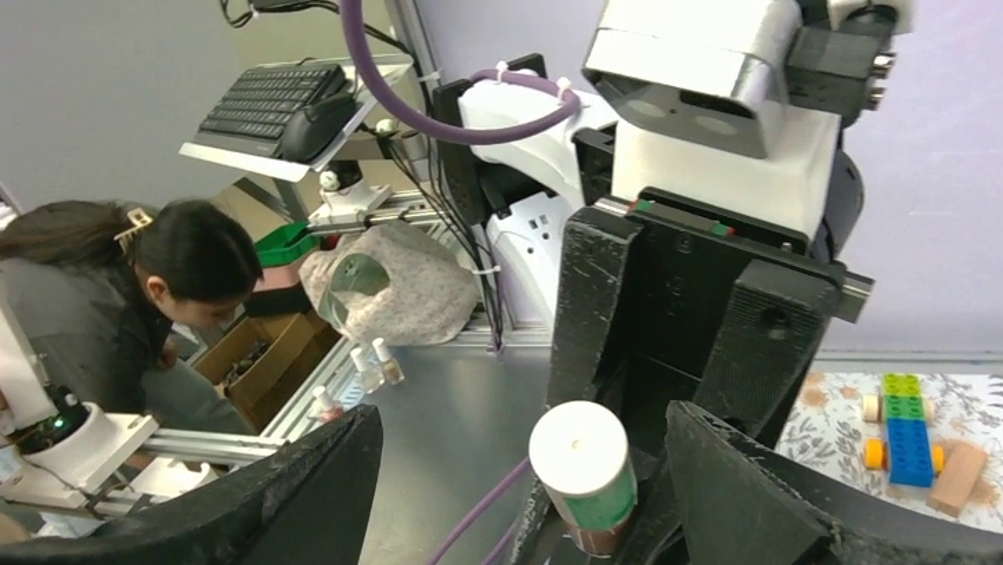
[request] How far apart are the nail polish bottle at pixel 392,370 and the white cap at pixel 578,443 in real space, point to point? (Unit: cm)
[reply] 73.5 cm
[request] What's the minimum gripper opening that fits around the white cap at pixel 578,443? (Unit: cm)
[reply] 2.3 cm
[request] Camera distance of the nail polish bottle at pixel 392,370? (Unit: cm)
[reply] 84.6 cm
